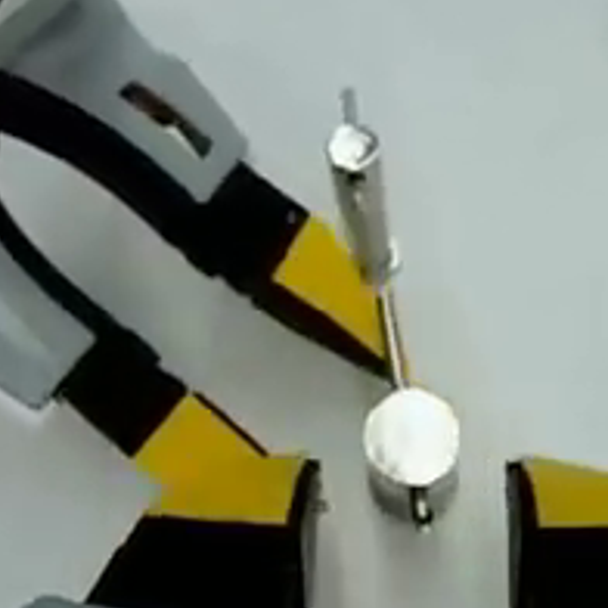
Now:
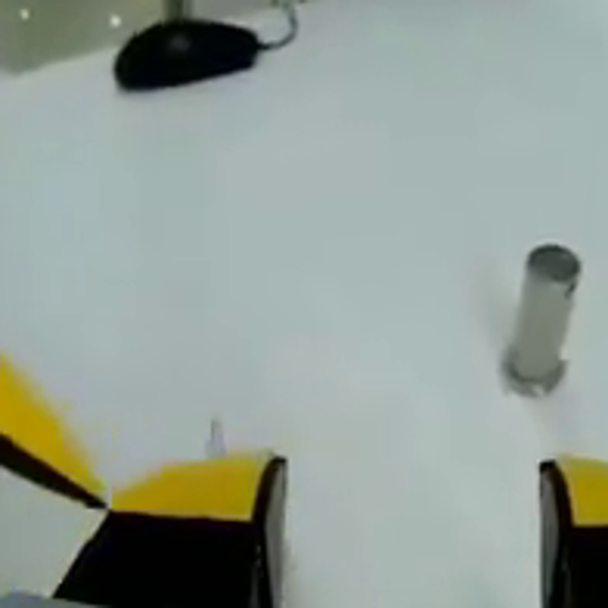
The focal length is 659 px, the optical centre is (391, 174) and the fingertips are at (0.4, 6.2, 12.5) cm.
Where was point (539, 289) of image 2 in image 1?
out of view
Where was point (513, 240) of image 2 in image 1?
out of view
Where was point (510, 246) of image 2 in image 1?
out of view
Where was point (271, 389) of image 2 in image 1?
[397, 89]
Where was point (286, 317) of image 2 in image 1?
[417, 24]
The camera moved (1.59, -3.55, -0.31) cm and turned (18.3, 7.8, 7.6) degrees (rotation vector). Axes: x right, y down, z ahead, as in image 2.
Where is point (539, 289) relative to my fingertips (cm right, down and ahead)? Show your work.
Same point in image 1: out of view, so can't triangulate
Estimated depth ≈ 21.6 cm
Right of the camera ≈ 5.0 cm
Down from the camera ≈ 3.9 cm
From the fingertips = (right, down, depth) - fingertips = (5.0, 3.9, 21.6) - (0.4, 6.2, 12.5) = (4.6, -2.3, 9.1) cm
Between the fingers? no
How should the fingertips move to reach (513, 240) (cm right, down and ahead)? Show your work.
Same point in image 1: out of view, so can't triangulate
Estimated depth ≈ 32.0 cm
Right of the camera = (x - centre x) × depth / focal length = (513 - 391) × 32.0 / 659 = 5.9 cm
Down from the camera = (y - centre y) × depth / focal length = (240 - 174) × 32.0 / 659 = 3.2 cm
From the fingertips = (right, down, depth) - fingertips = (5.9, 3.2, 32.0) - (0.4, 6.2, 12.5) = (5.5, -3.0, 19.5) cm
Between the fingers? no
